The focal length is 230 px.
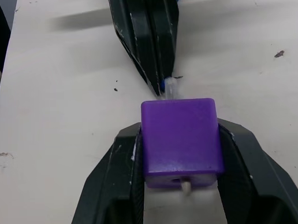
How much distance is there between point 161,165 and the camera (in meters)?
0.077

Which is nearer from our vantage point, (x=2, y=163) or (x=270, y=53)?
(x=2, y=163)

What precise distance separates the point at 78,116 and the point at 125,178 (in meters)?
0.066

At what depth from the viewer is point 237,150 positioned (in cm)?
6.8

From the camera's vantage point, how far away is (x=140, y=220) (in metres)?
0.070

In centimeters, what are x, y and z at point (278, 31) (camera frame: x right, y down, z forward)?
(8.2, -5.1, 13.9)

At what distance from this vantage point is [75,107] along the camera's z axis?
12.1 cm

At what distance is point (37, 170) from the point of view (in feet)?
0.348

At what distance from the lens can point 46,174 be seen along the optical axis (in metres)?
0.105

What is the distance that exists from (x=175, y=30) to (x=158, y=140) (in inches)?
2.40

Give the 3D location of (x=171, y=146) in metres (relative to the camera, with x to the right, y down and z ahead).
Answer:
(0.008, 0.012, 0.080)

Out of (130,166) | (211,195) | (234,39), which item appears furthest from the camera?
(234,39)

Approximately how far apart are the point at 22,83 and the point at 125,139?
0.090m

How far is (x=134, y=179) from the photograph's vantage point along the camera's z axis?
0.063 meters

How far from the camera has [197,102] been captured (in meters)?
0.087

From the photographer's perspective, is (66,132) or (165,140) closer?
(165,140)
